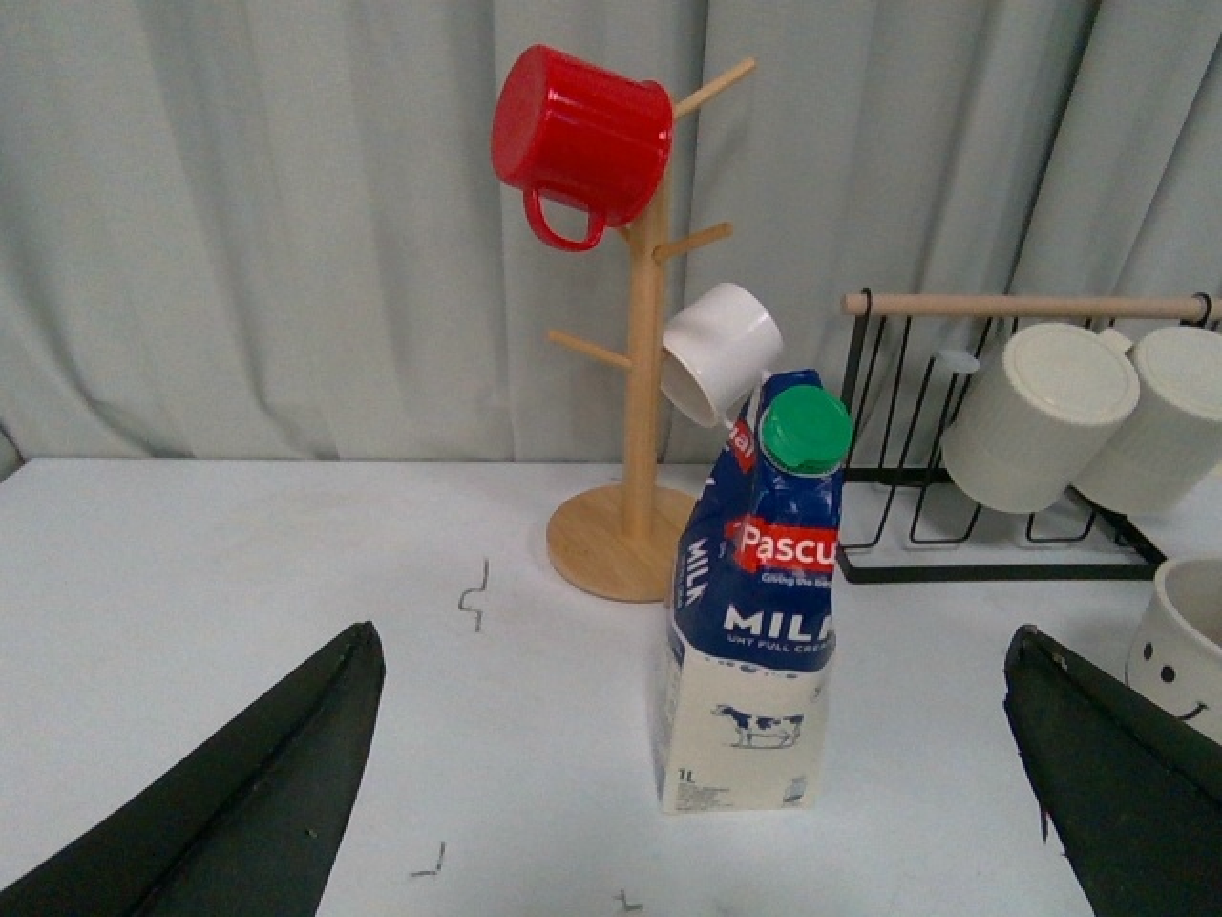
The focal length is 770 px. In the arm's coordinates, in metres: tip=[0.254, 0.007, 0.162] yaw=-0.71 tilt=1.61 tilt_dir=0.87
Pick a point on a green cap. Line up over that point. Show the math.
Green cap: at (808, 428)
Going straight down, the gripper lands: below the picture
Gap right in the picture ≈ 0.060 m
Gap up in the picture ≈ 0.160 m
Picture right, in the arm's axes = (cos(yaw), sin(yaw)) = (cos(-0.71), sin(-0.71)) = (0.758, -0.652)
Picture up, in the arm's axes = (-sin(yaw), cos(yaw)) = (0.652, 0.758)
Move = gap right * picture right + gap up * picture up = 0.060 * (0.758, -0.652) + 0.160 * (0.652, 0.758) = (0.150, 0.082) m
Target = tip + move = (0.254, 0.007) + (0.150, 0.082) = (0.404, 0.089) m
Length of the move = sqrt(0.150^2 + 0.082^2) = 0.171 m
Lined up before moving (within 0.02 m)? 0.171 >= 0.02, so no
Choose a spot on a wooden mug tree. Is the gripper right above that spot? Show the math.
Wooden mug tree: at (613, 535)
Going straight down, the gripper lands: below the picture
Gap right in the picture ≈ 0.001 m
Gap up in the picture ≈ 0.364 m
Picture right, in the arm's axes = (cos(yaw), sin(yaw)) = (cos(-0.71), sin(-0.71)) = (0.758, -0.652)
Picture up, in the arm's axes = (-sin(yaw), cos(yaw)) = (0.652, 0.758)
Move = gap right * picture right + gap up * picture up = 0.001 * (0.758, -0.652) + 0.364 * (0.652, 0.758) = (0.238, 0.275) m
Target = tip + move = (0.254, 0.007) + (0.238, 0.275) = (0.492, 0.282) m
Length of the move = sqrt(0.238^2 + 0.275^2) = 0.364 m
Lined up (within 0.02 m)? 0.364 >= 0.02, so no
